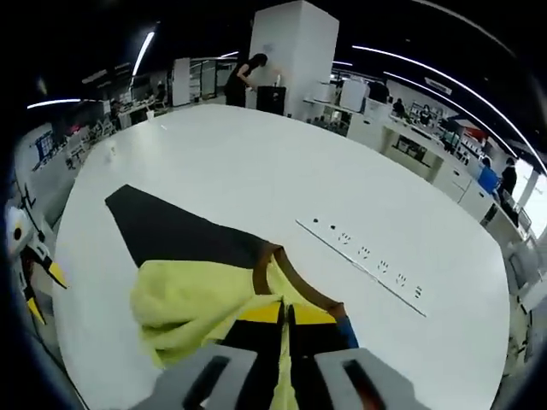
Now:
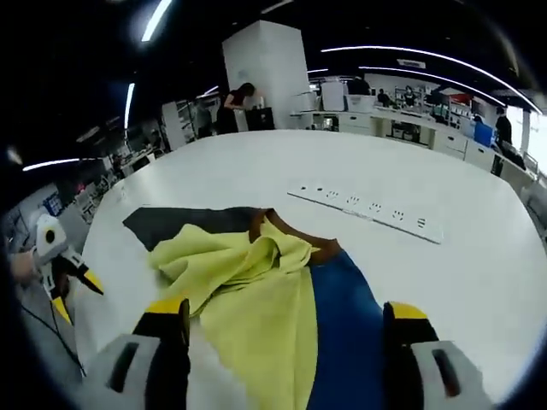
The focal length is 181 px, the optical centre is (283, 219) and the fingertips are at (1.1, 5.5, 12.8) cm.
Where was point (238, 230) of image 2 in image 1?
[240, 264]
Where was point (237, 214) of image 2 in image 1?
[239, 241]
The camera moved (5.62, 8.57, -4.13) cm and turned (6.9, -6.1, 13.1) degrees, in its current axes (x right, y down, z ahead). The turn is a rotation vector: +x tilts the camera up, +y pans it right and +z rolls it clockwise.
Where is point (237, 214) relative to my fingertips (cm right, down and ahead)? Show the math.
Same point in image 1: (239, 241)
Lens distortion: small
Without the rotation = (239, 241) rotated by (-6.9, 6.1, -13.1) degrees = (267, 270)
Disparity in y = 270 − 214 = 56 px
Pixels from centre = 270 − 219 = 51 px
Depth = (focal length × move down − pixels from centre × move ahead) ÷ disparity = (181 × 8.57 − 51 × (-4.13)) ÷ 56 = (1551.17 − (-210.63)) ÷ 56 = 1761.8 ÷ 56 = 31.5 cm
Right of the camera ≈ -8.3 cm
Down from the camera ≈ -0.9 cm
Offset = (right, down, depth) − fingertips = (-8.3, -0.9, 31.5) − (1.1, 5.5, 12.8) = (-9.4, -6.4, 18.7) cm
Between the fingers? no
